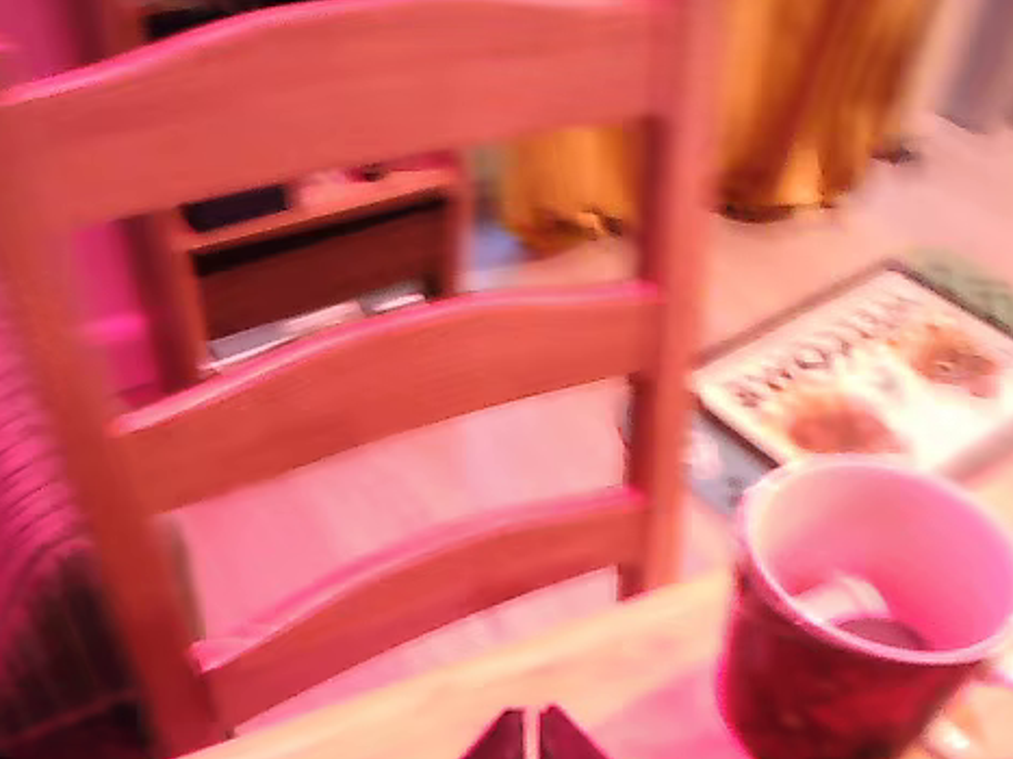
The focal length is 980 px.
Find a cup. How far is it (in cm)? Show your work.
Position in the image: (881, 588)
Opposite edges: (899, 462), (899, 757)
Apparent size = 757 - 462 = 295 px
Physical size ≈ 9.2 cm
Distance = focal length × physical size / apparent size = 980 × 9.2 / 295 = 30.6 cm
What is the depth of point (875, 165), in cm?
221.9
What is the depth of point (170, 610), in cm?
46.1
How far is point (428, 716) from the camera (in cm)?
33.4
